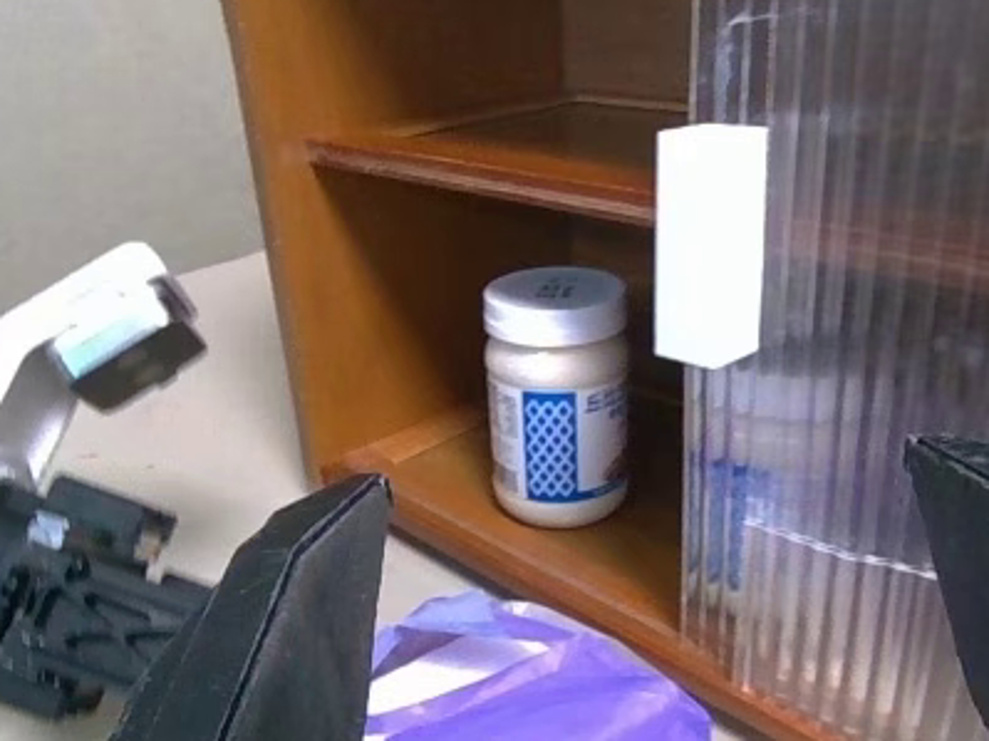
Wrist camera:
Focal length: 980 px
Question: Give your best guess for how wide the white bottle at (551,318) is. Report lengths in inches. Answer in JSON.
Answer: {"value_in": 2.0}

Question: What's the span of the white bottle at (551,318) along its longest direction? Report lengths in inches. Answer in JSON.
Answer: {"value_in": 3.9}

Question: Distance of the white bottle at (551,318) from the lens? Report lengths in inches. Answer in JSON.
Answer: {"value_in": 13.4}

